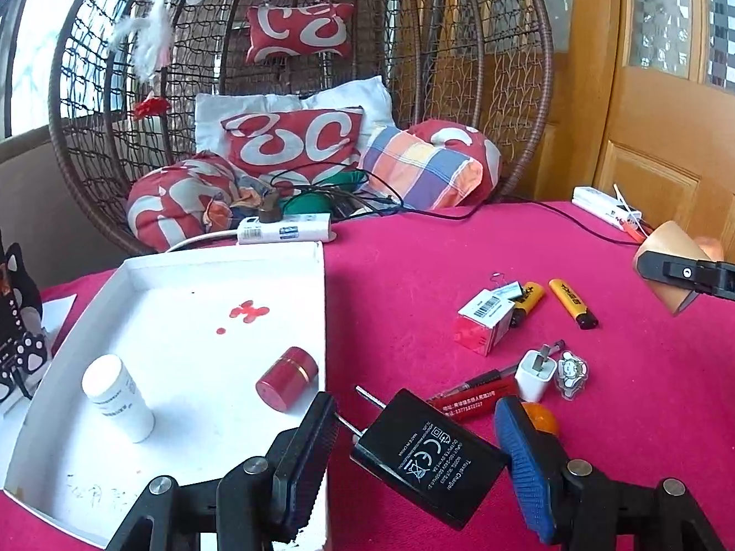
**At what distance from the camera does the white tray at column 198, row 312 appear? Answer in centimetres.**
29.5cm.

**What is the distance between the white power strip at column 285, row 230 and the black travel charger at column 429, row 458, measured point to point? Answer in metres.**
0.381m.

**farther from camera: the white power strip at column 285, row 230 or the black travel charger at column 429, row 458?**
The white power strip.

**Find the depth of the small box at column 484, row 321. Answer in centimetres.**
27.4cm.

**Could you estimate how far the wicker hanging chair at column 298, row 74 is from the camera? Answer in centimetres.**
80.9cm.

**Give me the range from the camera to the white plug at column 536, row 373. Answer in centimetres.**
23.8cm.

